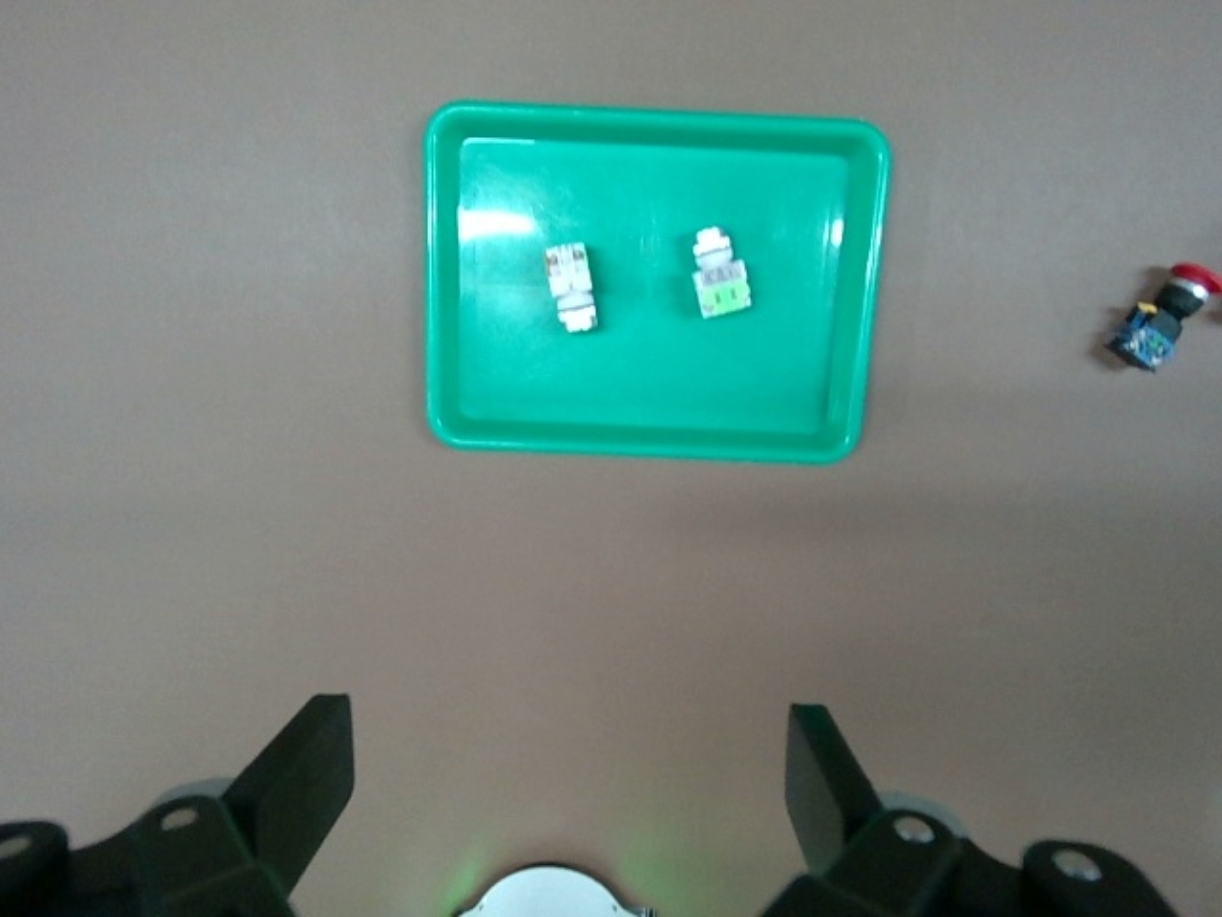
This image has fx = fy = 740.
Is the green tray's width bigger than 200 millimetres?
Answer:
yes
Camera distance of the green tray? (in mm) Just the number.
Answer:
594
